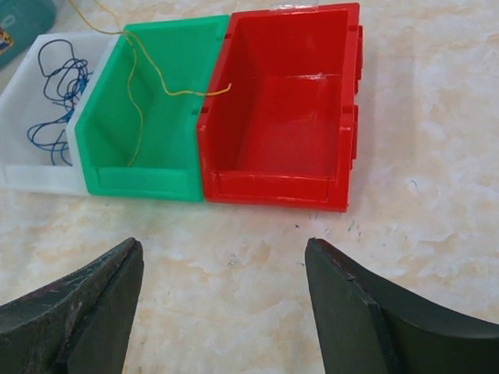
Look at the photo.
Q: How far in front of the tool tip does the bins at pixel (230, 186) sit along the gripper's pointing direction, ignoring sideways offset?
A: 13.5 cm ahead.
